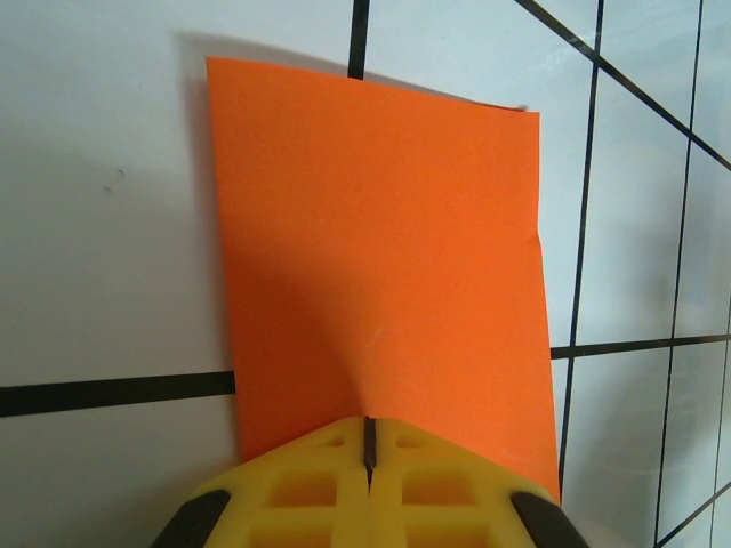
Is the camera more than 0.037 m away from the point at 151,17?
yes
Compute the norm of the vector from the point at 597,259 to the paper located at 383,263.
0.104 m
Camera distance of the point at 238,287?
0.077 m
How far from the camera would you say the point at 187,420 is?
0.073 m
